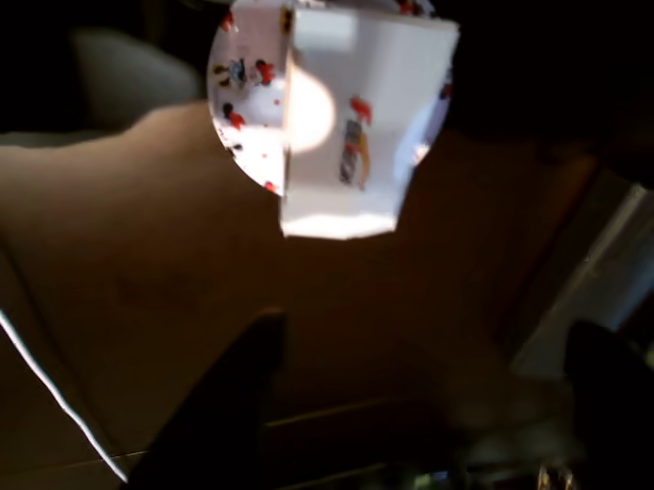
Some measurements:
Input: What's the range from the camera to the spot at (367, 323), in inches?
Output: 8.0 inches
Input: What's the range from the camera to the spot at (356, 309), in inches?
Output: 7.8 inches
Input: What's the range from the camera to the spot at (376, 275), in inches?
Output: 7.2 inches
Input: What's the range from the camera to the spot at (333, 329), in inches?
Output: 8.1 inches
